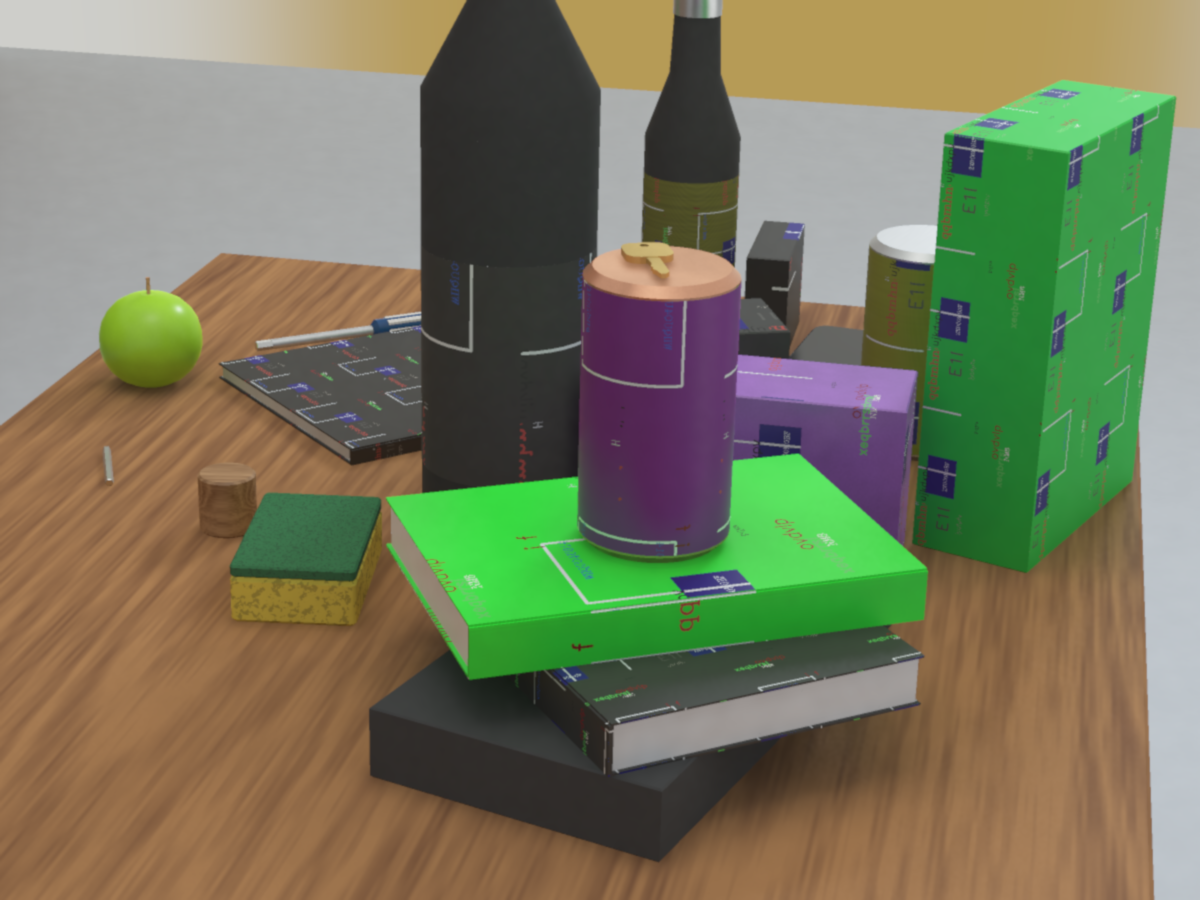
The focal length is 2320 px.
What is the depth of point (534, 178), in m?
1.098
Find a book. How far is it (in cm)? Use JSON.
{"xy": [605, 607], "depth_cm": 93.6}
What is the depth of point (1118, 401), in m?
1.238
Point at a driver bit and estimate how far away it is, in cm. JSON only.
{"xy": [107, 466], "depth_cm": 126.6}
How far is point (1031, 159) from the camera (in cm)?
110.2
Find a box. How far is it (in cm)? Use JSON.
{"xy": [777, 270], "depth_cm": 144.1}
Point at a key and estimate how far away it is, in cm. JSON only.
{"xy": [649, 256], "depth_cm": 96.1}
